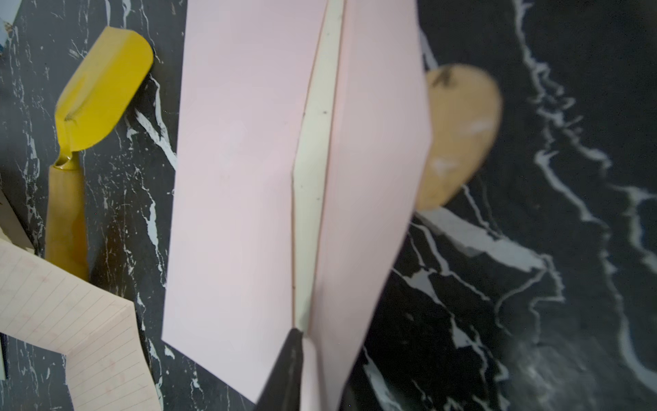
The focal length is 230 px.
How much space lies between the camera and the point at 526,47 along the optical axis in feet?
0.238

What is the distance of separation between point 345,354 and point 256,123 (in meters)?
0.103

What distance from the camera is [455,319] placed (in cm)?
8.1

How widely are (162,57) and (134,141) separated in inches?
2.32

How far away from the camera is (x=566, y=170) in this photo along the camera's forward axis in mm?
69

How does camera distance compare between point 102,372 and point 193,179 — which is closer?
point 193,179

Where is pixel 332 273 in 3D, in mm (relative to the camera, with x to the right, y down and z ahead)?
(6, 26, 98)

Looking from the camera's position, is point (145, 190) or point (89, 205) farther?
point (89, 205)

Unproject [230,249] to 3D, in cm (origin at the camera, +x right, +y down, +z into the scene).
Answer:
(-4.8, 2.1, 12.6)

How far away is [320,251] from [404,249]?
0.034 metres

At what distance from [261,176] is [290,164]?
18 mm

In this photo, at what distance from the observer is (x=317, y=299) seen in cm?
10.1

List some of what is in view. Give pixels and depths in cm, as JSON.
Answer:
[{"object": "yellow scoop", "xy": [96, 89], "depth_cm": 15.0}, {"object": "wooden spoon", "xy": [459, 135], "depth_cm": 8.0}]

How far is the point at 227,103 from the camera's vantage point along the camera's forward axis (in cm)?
12.6

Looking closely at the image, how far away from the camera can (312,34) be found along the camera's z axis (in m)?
0.102

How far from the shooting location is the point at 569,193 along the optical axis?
0.068 meters

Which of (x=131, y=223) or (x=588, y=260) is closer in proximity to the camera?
(x=588, y=260)

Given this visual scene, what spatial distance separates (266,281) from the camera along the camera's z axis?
11.4 cm
